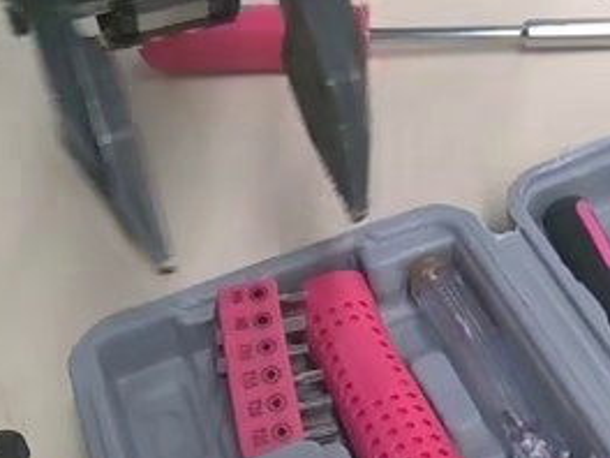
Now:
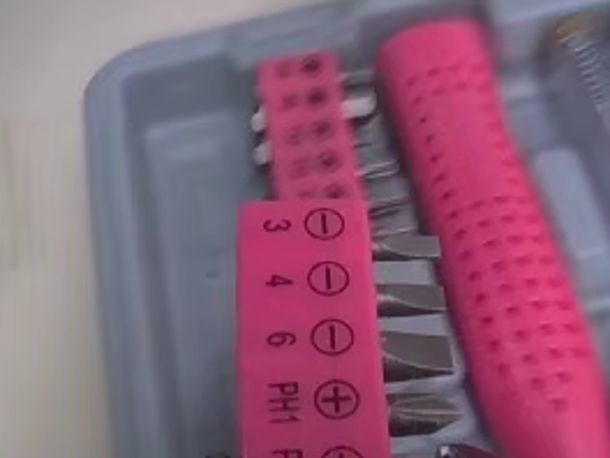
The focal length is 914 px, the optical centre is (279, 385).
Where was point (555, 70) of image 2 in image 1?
[420, 296]
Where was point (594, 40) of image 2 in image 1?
[445, 271]
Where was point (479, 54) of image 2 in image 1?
[363, 292]
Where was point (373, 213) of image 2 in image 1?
[306, 415]
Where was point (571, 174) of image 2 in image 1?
[445, 369]
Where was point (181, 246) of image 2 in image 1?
out of view
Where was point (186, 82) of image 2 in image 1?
[145, 339]
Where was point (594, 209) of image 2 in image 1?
[465, 393]
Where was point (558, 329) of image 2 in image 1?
out of view
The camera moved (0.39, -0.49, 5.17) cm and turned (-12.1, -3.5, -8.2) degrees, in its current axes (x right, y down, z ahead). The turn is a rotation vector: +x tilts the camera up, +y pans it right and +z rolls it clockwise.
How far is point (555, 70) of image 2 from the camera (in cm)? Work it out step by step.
Match in image 1: (420, 296)
Lens distortion: small
Corrected for the turn = (420, 296) rotated by (12.1, 3.5, 8.2) degrees = (511, 119)
Shift in y = 119 - 70 = 49 px
Pixels from centre = 119 - 385 = -266 px
Depth = (focal length * move down - pixels from centre * move ahead) / shift = (914 * (-0.49) - (-266) * 5.17) / 49 = (-447.86 - (-1375.22)) / 49 = 927.36 / 49 = 18.9 cm
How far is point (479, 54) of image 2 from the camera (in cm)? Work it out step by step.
Match in image 1: (363, 292)
Lens distortion: small
Corrected for the turn = (363, 292) rotated by (12.1, 3.5, 8.2) degrees = (452, 107)
Shift in y = 107 - 54 = 53 px
Pixels from centre = 107 - 385 = -278 px
Depth = (focal length * move down - pixels from centre * move ahead) / shift = (914 * (-0.49) - (-278) * 5.17) / 53 = (-447.86 - (-1437.26)) / 53 = 989.4 / 53 = 18.7 cm
